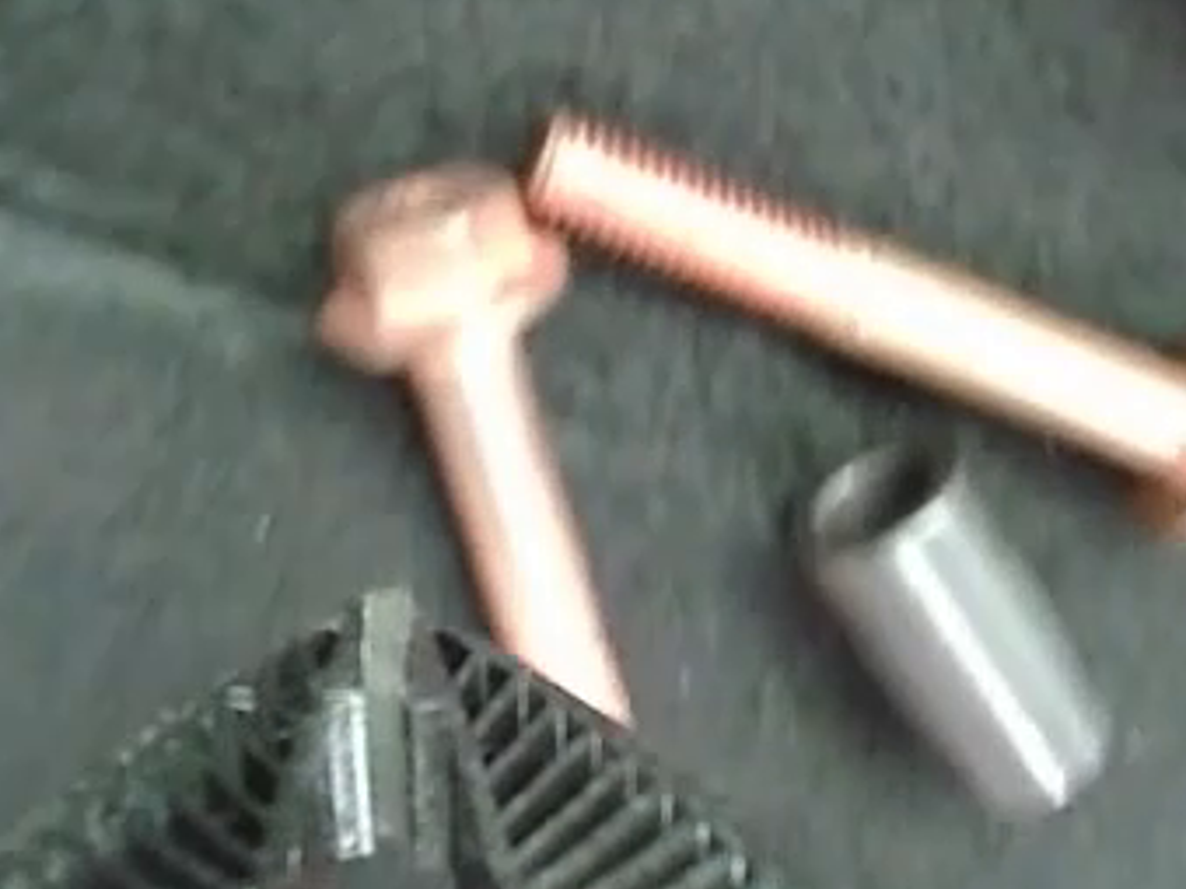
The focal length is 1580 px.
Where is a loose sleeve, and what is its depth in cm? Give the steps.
Location: (960, 628)
Edges: (844, 463), (1070, 801)
Size in the image = √((1070 - 844)² + (801 - 463)²) = 407 px
True size ≈ 3.4 cm
Depth = focal length · true size / size in the image = 1580 · 3.4 / 407 = 13.2 cm
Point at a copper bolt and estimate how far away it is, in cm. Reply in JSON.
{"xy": [477, 407], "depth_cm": 12.3}
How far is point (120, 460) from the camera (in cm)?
13.1
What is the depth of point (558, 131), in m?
0.121
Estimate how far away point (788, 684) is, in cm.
14.3
